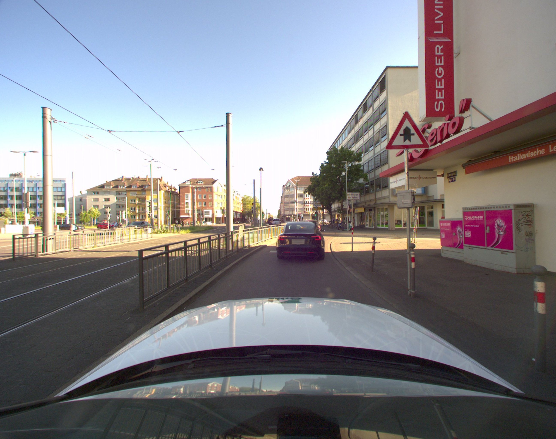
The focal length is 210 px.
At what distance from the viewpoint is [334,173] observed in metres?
27.2

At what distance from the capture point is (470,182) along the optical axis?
6865 millimetres

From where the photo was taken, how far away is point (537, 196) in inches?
200

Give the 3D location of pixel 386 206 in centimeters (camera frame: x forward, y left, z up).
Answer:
(2632, -1322, 151)

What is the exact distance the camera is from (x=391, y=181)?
358 inches

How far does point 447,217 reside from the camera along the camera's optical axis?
7.78 m

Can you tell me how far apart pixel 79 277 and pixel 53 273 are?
128cm

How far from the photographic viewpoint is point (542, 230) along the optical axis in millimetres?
5007

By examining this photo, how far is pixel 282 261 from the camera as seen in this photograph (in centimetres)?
726

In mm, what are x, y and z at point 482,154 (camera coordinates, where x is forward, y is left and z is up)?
(6248, -6016, 1901)

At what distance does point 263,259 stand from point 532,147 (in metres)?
7.87

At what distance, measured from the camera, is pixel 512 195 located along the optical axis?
564 cm

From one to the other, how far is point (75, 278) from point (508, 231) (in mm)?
11077

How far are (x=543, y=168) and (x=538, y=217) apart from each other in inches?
45.5

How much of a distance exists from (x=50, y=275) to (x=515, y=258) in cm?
1189

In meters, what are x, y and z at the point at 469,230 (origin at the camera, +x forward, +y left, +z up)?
(6.36, -5.74, -0.38)

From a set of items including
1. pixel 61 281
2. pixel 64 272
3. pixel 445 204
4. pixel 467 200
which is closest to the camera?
pixel 61 281

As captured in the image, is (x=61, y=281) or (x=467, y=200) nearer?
(x=61, y=281)

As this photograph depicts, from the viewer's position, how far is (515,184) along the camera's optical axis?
18.3 feet

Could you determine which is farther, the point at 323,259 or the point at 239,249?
the point at 239,249

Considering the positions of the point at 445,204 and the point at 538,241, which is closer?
the point at 538,241

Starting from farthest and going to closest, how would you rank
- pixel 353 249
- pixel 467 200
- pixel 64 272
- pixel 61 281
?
1. pixel 353 249
2. pixel 467 200
3. pixel 64 272
4. pixel 61 281

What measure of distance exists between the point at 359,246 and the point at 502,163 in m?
6.35
